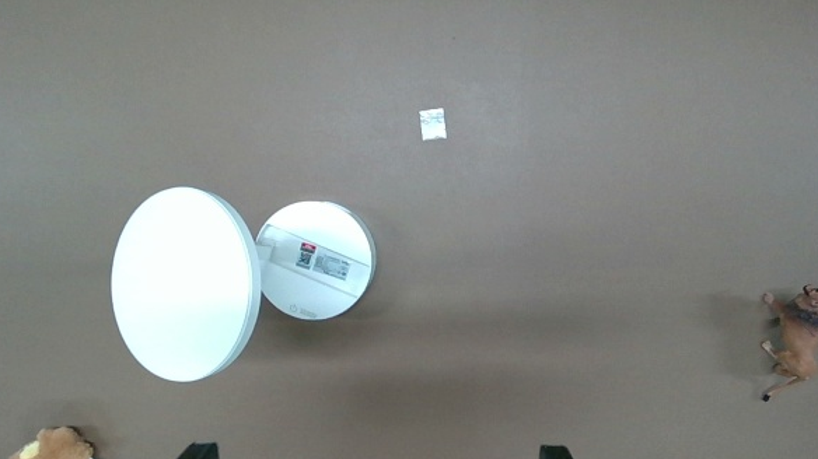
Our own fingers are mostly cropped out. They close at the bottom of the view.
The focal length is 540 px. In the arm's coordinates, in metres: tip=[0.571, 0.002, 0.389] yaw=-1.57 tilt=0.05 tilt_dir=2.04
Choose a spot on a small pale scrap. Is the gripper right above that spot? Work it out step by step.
Small pale scrap: pixel (433, 116)
Going straight down, the gripper lands at: (423, 269)
Gap right in the image ~ 0.012 m
Gap up in the image ~ 0.154 m
Image right, in the arm's axes = (cos(yaw), sin(yaw)) = (cos(-1.57), sin(-1.57)) = (0.001, -1.000)
Image up, in the arm's axes = (-sin(yaw), cos(yaw)) = (1.000, 0.001)
Move = gap right * image right + gap up * image up = 0.012 * (0.001, -1.000) + 0.154 * (1.000, 0.001) = (0.154, -0.012) m
New position = tip + move = (0.571, 0.002) + (0.154, -0.012) = (0.725, -0.010) m
Distance to move = sqrt(0.154**2 + (-0.012)**2) = 0.154 m
Lined up (within 0.02 m)? 0.154 >= 0.02, so no
